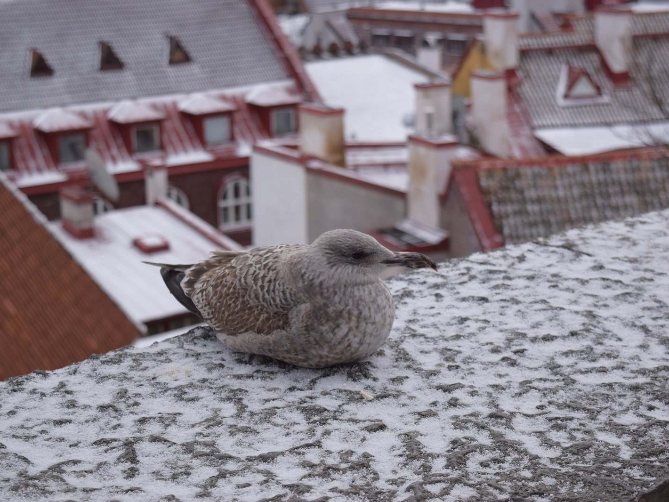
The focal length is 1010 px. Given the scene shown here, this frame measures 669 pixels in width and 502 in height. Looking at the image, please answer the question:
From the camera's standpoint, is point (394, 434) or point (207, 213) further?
point (207, 213)

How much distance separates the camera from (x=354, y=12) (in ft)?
155

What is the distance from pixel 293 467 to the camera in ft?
8.15

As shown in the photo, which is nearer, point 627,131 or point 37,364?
point 37,364

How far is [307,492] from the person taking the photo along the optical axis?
236 cm

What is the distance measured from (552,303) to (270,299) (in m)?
1.04

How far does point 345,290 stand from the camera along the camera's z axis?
120 inches

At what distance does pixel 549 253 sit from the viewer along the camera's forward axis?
3997 millimetres

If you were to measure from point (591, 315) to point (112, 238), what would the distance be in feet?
50.2

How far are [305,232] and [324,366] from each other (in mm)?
15384

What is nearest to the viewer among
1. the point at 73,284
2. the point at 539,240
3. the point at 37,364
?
the point at 539,240

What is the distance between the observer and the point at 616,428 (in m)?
2.65

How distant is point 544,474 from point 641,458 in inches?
10.1

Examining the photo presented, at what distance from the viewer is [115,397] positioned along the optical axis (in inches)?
114

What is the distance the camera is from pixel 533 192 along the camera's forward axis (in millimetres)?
13389

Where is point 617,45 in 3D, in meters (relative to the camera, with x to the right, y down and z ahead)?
(6.98, -5.06, 24.82)

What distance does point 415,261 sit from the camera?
122 inches

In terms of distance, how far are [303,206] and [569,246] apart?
14.3 meters

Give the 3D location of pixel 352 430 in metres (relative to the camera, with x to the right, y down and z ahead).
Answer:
(0.05, 0.48, 2.68)

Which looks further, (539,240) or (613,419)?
(539,240)

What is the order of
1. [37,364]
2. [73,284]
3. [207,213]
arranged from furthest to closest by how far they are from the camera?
[207,213], [73,284], [37,364]

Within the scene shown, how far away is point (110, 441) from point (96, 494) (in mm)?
268

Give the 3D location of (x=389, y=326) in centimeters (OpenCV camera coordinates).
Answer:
(17, 23, 308)
